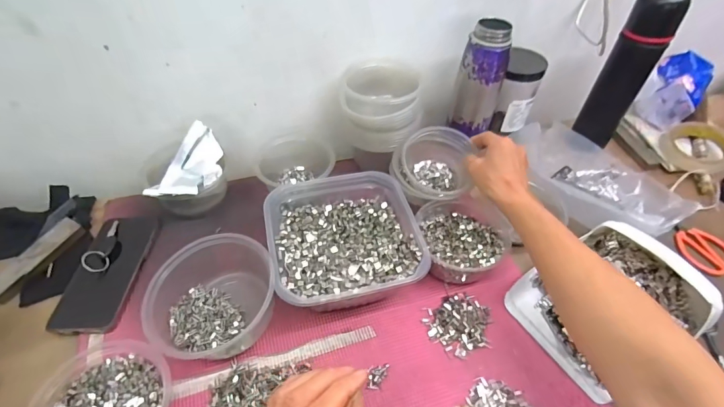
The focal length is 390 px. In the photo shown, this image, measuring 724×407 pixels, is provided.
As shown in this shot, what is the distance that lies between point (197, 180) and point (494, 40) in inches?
17.16

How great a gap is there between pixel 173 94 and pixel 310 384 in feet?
1.446

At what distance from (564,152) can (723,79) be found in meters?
0.494

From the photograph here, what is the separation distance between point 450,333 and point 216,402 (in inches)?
10.10

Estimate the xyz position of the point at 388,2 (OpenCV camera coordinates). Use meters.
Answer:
(0.037, -0.287, 0.555)

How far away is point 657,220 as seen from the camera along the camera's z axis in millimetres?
473

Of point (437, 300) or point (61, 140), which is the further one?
point (61, 140)

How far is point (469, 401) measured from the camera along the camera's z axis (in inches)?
15.67

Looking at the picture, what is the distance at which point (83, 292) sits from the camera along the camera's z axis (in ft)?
1.561

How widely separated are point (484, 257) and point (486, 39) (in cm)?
29.4

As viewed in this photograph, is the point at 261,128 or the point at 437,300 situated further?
the point at 261,128

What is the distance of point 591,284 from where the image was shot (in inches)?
13.44

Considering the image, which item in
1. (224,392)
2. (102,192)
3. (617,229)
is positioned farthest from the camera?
(102,192)

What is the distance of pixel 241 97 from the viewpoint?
1.853ft

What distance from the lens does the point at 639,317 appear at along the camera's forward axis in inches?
12.22

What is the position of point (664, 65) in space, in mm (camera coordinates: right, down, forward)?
(555, -254, 718)

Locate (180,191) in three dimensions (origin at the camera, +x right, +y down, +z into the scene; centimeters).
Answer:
(-22.5, -1.5, 48.1)

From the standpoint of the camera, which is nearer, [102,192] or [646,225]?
[646,225]

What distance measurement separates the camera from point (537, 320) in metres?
0.458

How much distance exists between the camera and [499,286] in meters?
0.487

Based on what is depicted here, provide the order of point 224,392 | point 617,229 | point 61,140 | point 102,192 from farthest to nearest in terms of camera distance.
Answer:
point 102,192 → point 61,140 → point 617,229 → point 224,392

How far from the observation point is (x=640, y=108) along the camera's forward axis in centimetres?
70.4

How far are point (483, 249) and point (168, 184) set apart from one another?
402mm
